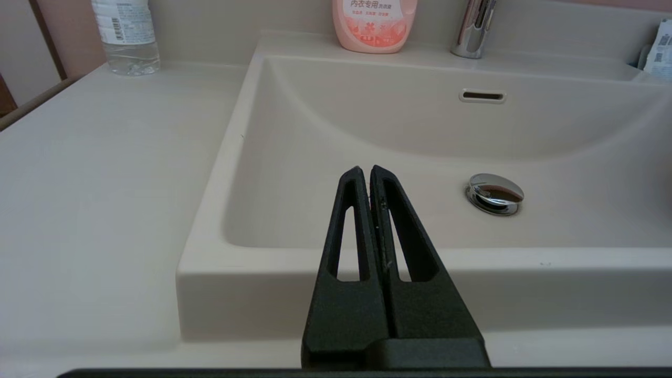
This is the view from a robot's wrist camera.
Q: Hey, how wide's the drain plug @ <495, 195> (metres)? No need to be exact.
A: 0.06 metres
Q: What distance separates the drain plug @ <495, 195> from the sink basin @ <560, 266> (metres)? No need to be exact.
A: 0.24 metres
